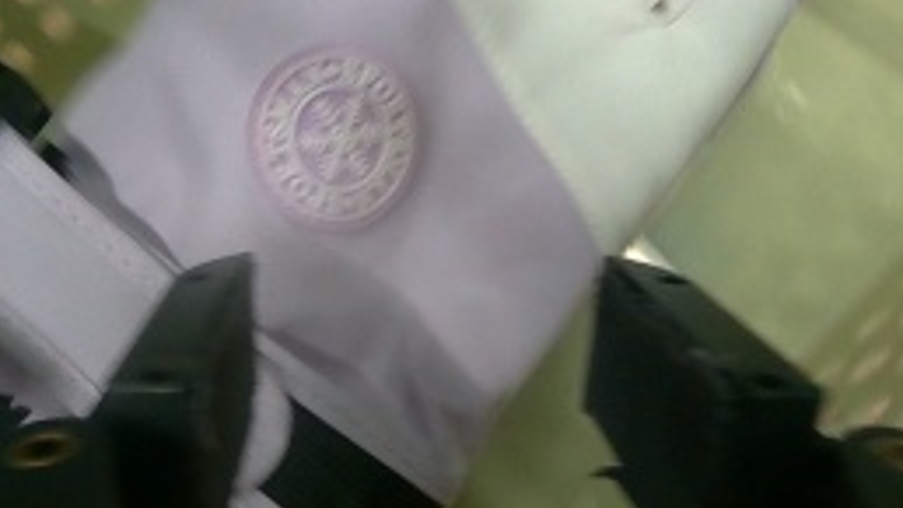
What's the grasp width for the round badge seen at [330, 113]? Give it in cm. 2.6 cm
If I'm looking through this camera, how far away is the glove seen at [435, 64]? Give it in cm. 12.4 cm
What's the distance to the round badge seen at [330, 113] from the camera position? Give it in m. 0.122 m
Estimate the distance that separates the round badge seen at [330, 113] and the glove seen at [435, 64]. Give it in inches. 0.8 in
